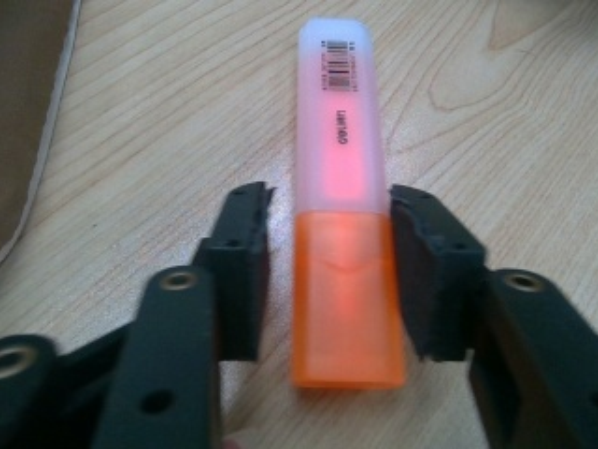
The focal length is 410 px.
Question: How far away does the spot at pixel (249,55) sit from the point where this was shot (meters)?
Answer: about 0.150 m

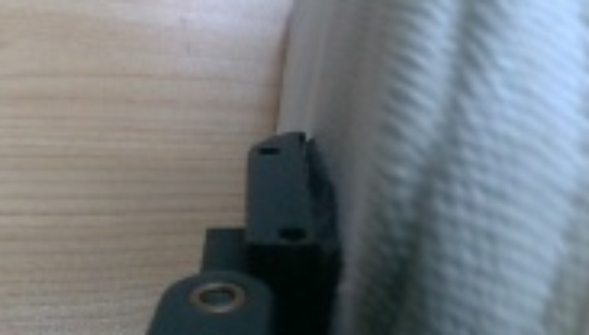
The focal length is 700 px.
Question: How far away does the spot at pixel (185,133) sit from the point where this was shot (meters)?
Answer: about 0.190 m

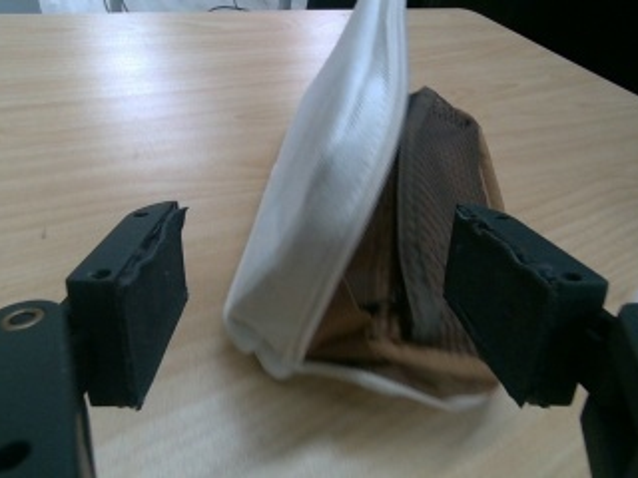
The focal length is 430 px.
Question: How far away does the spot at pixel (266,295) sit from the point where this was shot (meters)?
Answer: about 0.145 m

